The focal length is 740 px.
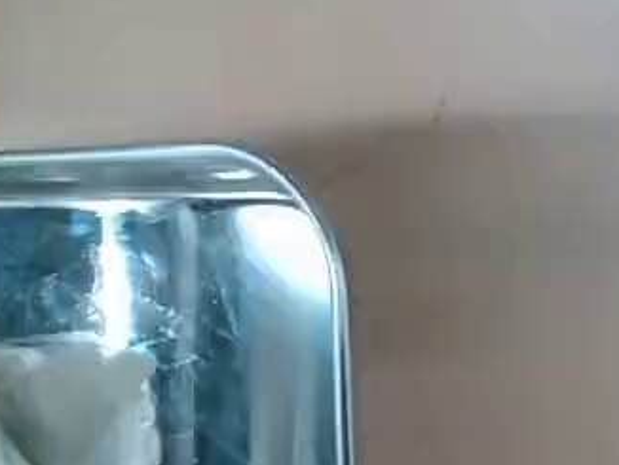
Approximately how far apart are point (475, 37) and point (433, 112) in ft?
0.14

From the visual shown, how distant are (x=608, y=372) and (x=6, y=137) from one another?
1.181 feet

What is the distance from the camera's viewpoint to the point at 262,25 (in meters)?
0.39

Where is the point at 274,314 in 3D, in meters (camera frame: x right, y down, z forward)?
(-0.007, 0.018, 0.161)

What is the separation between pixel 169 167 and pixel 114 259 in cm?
3.7

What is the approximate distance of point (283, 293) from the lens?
159 millimetres

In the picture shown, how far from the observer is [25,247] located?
18.7cm

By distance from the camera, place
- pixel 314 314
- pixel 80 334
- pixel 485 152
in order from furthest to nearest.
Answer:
pixel 485 152, pixel 80 334, pixel 314 314

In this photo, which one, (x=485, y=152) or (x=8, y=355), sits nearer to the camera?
(x=8, y=355)

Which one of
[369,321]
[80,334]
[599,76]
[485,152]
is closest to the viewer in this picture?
[80,334]

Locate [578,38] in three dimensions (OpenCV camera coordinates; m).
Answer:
(0.131, -0.095, 0.348)

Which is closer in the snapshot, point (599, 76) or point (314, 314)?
point (314, 314)

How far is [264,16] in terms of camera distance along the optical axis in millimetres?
384

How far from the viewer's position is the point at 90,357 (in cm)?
18.3

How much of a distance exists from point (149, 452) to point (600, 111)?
0.28m

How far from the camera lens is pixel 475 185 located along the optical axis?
1.237 ft

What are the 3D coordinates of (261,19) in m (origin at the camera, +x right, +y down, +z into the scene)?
(-0.023, -0.108, 0.385)

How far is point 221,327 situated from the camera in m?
0.17

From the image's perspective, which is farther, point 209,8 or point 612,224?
point 209,8

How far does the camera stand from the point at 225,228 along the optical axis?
167mm

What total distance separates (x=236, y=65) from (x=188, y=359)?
0.25 m

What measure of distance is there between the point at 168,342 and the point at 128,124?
26.4 cm

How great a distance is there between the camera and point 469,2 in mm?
357
